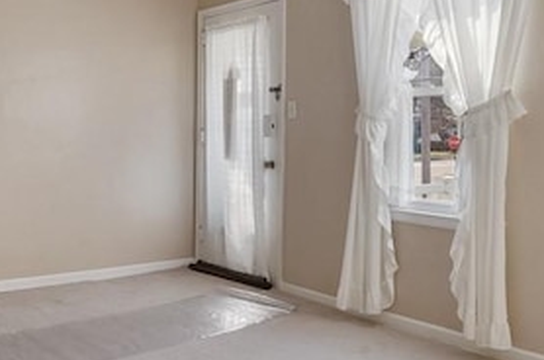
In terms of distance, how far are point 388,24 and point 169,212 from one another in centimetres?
260

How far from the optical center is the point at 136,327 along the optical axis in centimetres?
392

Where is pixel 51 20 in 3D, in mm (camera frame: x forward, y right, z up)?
(4815, -1704, 1232)

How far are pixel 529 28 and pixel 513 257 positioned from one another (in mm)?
1161

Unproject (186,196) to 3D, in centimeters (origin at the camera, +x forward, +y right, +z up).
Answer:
(572, -76, -14)

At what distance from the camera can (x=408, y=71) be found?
4075 mm

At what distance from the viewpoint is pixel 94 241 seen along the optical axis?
16.9 feet

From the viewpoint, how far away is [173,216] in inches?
222

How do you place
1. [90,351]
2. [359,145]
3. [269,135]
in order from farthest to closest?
[269,135] → [359,145] → [90,351]

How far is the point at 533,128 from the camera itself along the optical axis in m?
3.39

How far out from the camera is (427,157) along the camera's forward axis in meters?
4.09

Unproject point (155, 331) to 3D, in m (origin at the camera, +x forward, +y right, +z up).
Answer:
(3.86, -0.70, -0.89)

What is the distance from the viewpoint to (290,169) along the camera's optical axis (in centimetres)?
481

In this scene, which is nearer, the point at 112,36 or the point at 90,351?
the point at 90,351

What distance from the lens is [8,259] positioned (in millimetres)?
4725

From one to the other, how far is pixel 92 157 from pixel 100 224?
54 cm

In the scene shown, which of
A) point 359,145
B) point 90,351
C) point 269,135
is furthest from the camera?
point 269,135

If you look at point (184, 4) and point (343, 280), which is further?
point (184, 4)

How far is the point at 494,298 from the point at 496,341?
21 cm

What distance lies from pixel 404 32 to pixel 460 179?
3.07ft

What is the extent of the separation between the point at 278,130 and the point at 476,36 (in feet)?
5.81

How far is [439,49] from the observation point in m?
3.75
